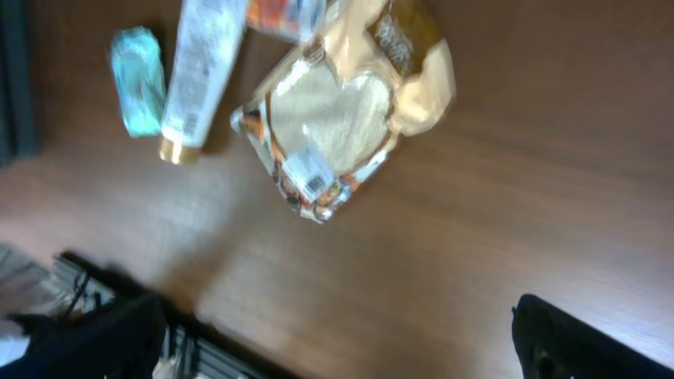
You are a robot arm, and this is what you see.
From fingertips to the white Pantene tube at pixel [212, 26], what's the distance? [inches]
13.5 inches
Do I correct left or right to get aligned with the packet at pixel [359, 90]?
right
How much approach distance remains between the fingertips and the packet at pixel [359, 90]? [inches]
9.9 inches
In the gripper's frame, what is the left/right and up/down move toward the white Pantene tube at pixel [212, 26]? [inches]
left 5.0 inches, up 3.0 inches
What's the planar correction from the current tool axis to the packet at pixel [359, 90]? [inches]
right 0.9 inches, up 0.9 inches
